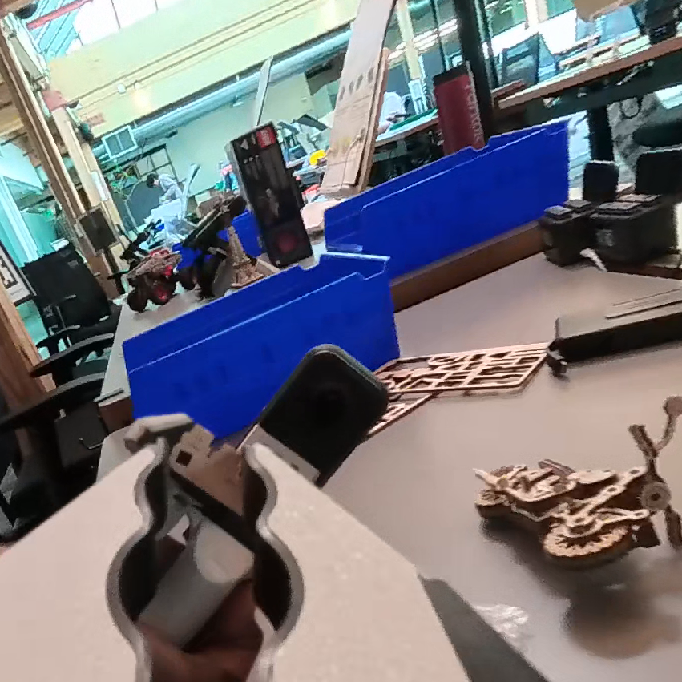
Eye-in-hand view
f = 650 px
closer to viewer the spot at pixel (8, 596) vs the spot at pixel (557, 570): spot at pixel (8, 596)
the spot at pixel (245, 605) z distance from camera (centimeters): 24.0
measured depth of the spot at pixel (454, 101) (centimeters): 120.8
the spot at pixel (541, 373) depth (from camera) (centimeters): 57.5
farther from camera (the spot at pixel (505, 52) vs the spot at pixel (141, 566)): spot at pixel (505, 52)
